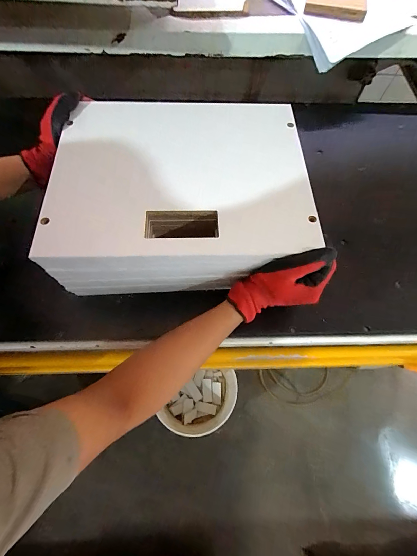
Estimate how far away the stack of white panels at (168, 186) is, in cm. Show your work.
Opposite edges: (30, 245), (325, 245)
Real size ≈ 49.3 cm
Size in pixels = 325 − 30 = 295 px
Focal length ≈ 270 px
Distance = focal length × real size ÷ size in pixels = 270 × 49.3 ÷ 295 = 45.1 cm
